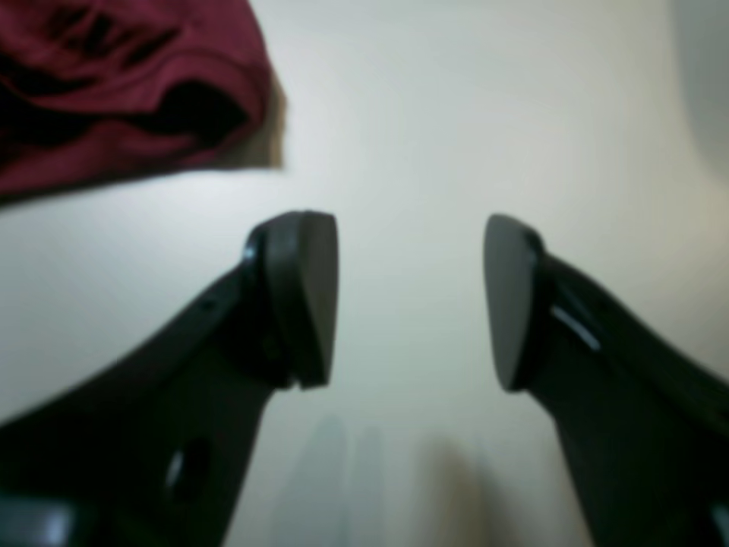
Of the surface at x=310, y=451 and the surface at x=644, y=153, which lies nearer to the camera?
=> The surface at x=310, y=451
Of the surface at x=16, y=188 and the surface at x=224, y=456, which lies nearer to the camera?
=> The surface at x=224, y=456
Of the surface at x=475, y=480 and the surface at x=467, y=121, which lies nearer to the camera?
=> The surface at x=475, y=480
Less than 40 cm between the lens and the surface at x=509, y=112? (yes/no)
=> Yes
Distance of the surface at x=475, y=480 relative to the surface at x=16, y=188 (centimeters)?
=> 24.6 cm
